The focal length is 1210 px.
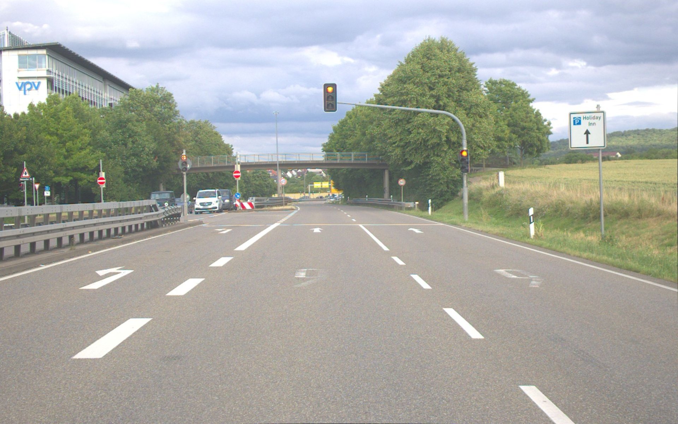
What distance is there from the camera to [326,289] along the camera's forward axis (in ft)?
58.6

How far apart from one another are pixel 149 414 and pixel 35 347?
3915 millimetres

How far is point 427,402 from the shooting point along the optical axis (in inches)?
336

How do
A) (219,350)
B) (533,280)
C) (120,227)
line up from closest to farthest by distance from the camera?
(219,350) → (533,280) → (120,227)

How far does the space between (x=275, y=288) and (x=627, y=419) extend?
413 inches

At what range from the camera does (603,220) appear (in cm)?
4446

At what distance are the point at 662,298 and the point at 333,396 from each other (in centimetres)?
912

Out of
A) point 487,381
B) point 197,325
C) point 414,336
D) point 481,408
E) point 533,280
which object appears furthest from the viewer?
point 533,280

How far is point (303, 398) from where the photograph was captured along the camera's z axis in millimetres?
8715

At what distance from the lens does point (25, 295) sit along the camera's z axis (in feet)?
55.6

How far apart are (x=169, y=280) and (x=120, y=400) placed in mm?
11143

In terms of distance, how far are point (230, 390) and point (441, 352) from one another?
282cm

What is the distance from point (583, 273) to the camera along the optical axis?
70.7 feet

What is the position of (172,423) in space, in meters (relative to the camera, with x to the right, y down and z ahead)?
(-1.06, 1.39, 7.85)

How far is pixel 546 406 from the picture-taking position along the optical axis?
27.6ft

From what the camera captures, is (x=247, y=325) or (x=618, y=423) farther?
(x=247, y=325)

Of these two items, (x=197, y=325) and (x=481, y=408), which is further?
(x=197, y=325)

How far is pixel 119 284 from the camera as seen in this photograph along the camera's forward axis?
18680mm

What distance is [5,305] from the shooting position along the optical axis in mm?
15591

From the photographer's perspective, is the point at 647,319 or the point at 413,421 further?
the point at 647,319

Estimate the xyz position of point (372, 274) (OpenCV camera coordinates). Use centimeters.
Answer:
(61, 114, 2089)

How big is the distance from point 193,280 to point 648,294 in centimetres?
706

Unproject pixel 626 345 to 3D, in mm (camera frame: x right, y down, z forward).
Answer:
(2813, 1324, 11761)
